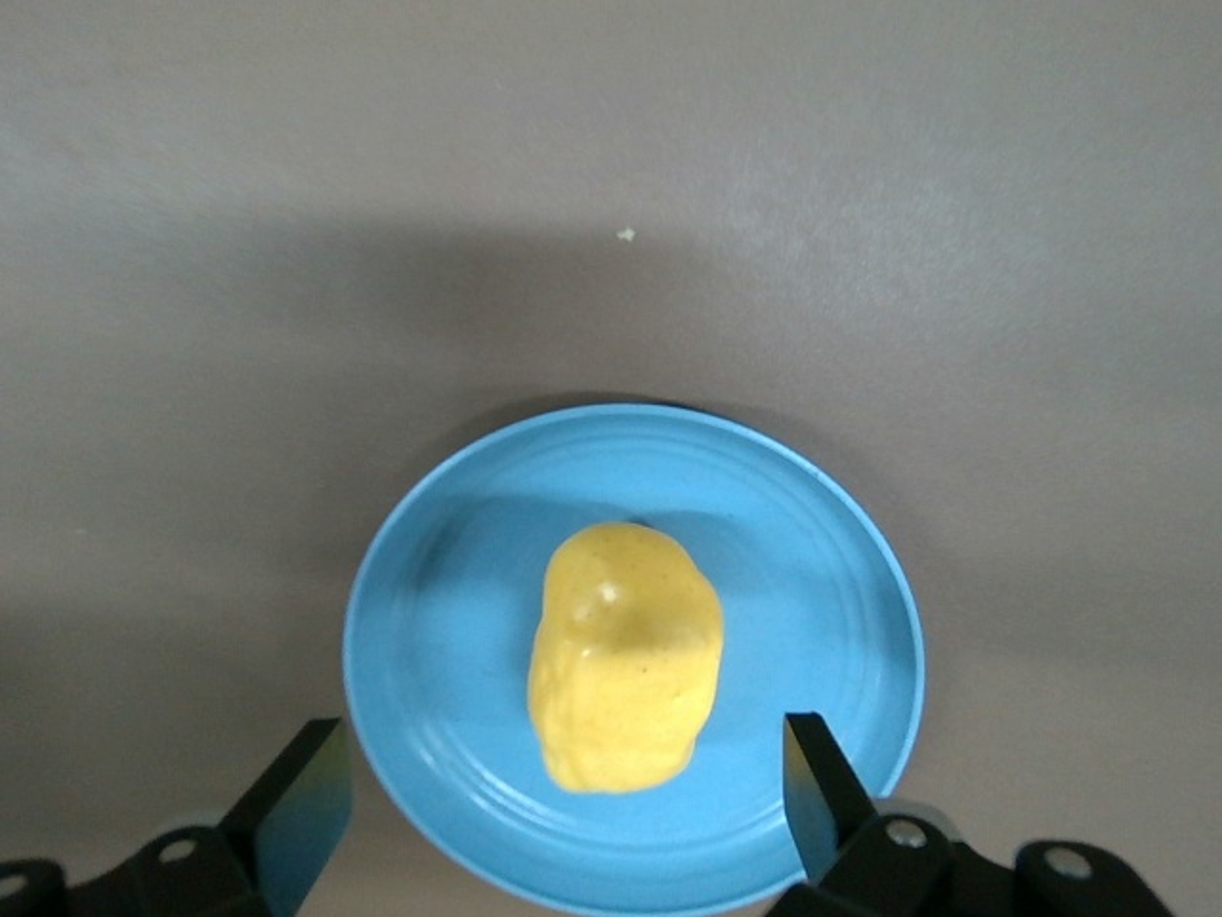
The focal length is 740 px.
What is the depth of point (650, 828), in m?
0.27
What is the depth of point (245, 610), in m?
0.27
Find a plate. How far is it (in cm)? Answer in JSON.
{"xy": [804, 574], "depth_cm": 24.3}
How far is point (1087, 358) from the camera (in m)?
0.23
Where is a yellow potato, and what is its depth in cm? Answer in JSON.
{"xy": [631, 639], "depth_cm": 20.5}
